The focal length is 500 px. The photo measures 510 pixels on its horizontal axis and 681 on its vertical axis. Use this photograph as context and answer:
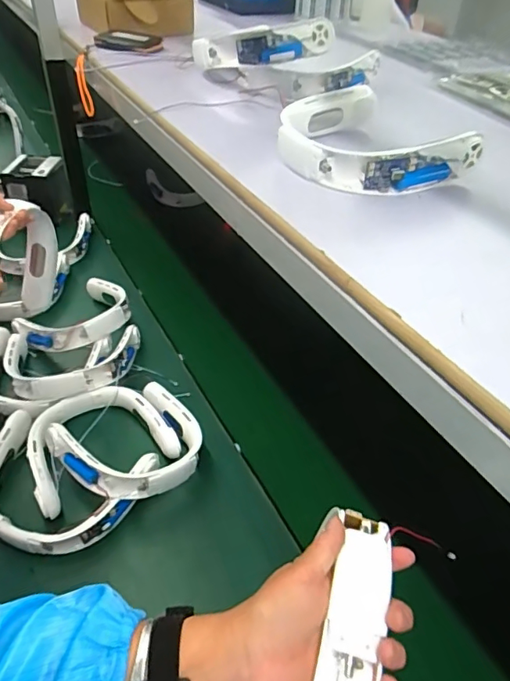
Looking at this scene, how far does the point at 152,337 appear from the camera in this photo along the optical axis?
1.089m

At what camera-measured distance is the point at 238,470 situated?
33.72 inches

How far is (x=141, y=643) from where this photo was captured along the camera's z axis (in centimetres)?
34.3

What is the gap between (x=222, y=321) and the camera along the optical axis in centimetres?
114.0

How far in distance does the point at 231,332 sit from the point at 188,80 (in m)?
0.501

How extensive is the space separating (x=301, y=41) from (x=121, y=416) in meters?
0.671

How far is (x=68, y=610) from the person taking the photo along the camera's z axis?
363mm

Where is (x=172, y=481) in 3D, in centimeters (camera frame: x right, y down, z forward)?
(-12.3, 21.0, 75.0)

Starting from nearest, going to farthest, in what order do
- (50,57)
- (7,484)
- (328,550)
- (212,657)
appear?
(212,657), (328,550), (7,484), (50,57)

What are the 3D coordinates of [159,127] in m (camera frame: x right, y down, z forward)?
(-0.132, -0.295, 0.700)

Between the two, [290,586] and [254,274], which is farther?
[254,274]

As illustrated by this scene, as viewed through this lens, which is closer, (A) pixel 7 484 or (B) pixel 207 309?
(A) pixel 7 484

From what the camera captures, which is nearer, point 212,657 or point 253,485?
point 212,657

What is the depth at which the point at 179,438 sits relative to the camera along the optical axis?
33.31 inches

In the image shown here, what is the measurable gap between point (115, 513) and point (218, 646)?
44.7 cm

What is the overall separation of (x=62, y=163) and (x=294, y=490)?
40.55 inches

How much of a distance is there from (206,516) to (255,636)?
49.6 centimetres

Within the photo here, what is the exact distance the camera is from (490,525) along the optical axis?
0.741 m

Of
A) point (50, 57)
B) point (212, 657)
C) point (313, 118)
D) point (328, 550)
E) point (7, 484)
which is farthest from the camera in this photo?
point (50, 57)

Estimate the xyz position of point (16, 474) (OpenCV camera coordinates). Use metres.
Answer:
(-0.373, 0.210, 0.789)

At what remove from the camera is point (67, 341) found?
0.962 metres

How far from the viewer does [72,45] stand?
1038 millimetres

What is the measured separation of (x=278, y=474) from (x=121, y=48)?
0.837 m
